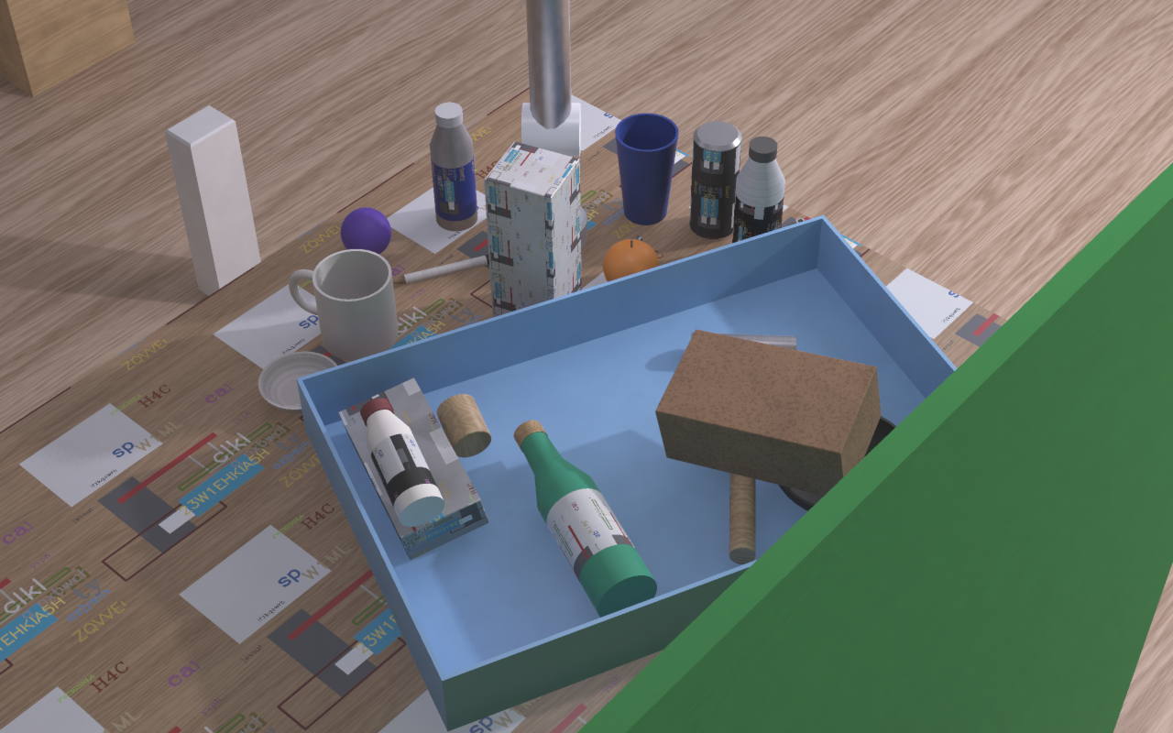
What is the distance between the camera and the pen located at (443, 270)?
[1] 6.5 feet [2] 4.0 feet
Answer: 1
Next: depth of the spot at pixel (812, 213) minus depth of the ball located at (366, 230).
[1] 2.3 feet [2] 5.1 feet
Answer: 2
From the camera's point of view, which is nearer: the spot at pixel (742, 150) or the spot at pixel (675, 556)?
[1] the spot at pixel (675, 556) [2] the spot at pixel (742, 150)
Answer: 1
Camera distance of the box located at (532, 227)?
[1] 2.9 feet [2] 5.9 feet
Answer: 2
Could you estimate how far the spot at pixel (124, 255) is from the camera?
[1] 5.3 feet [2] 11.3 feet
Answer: 2
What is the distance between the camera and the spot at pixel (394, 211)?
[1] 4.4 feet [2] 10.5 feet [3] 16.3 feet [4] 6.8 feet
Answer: 4
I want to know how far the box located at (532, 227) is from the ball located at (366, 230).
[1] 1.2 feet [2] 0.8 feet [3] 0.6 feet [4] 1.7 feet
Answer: 2
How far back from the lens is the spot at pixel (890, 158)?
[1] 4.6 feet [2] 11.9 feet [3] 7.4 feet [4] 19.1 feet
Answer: 2
